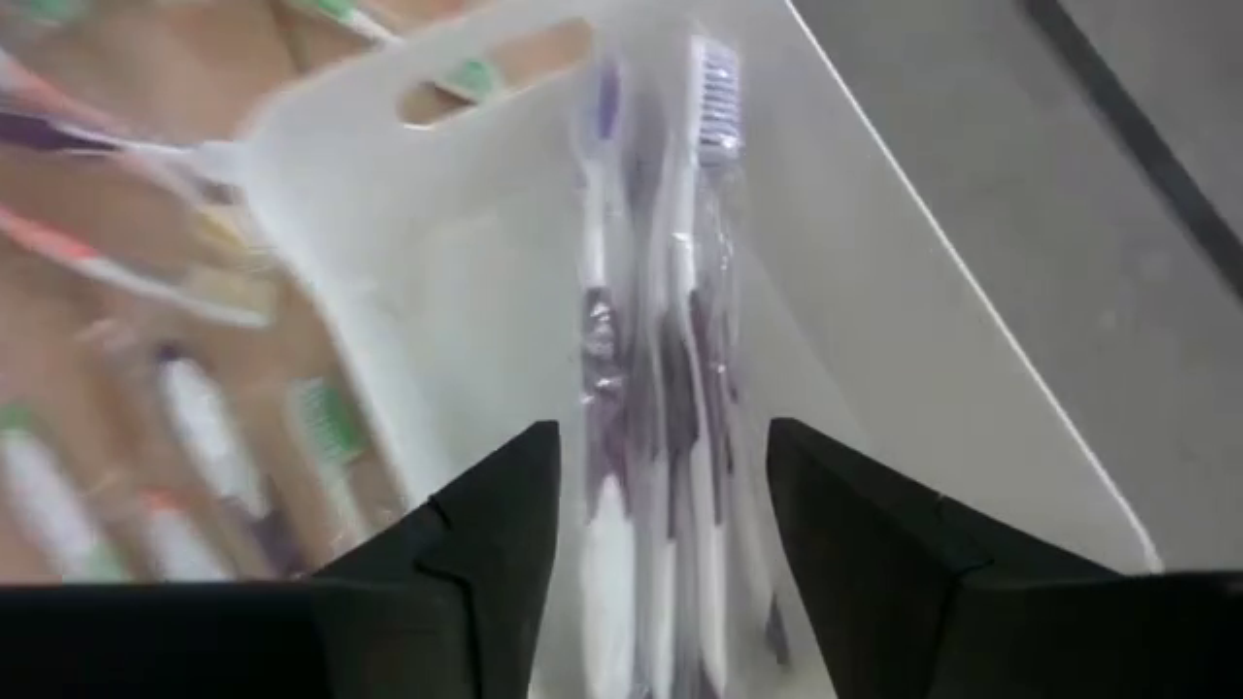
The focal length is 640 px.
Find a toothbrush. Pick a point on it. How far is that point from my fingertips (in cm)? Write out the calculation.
Where the fingertips would meet: pixel (679, 451), depth ≈ 10.9 cm
Toothbrush: pixel (208, 435), depth ≈ 19.5 cm
Forward = object depth − fingertip depth = 19.5 − 10.9 = 8.6 cm
Right of the fingertips ≈ -13.7 cm
Down from the fingertips ≈ 1.0 cm
Straight-line distance = √(forward² + right² + down²) = √(8.6² + (-13.7)² + 1.0²) = 16.2 cm
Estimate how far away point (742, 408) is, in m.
0.20
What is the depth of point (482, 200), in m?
0.21
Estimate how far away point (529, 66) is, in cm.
17.8
